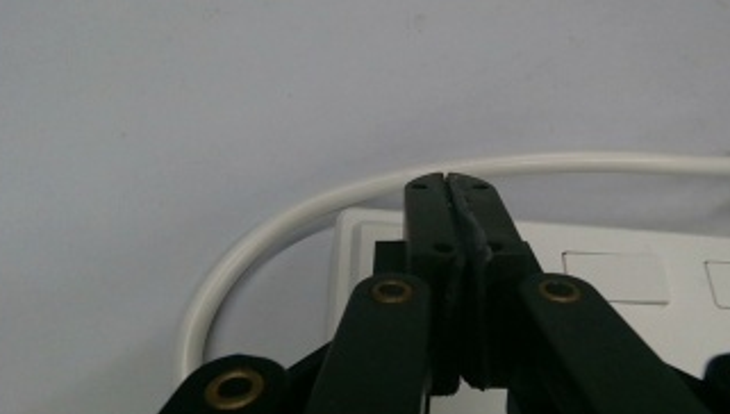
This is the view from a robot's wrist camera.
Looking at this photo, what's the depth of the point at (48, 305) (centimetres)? Looks like 14.2 cm.
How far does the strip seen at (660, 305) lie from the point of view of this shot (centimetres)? About 12.7 cm.
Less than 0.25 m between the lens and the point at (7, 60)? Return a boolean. true
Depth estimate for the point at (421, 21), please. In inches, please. The depth is 7.9 in.
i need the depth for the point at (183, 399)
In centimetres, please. It's roughly 6.1 cm from the lens.
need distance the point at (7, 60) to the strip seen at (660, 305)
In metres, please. Estimated: 0.218 m.
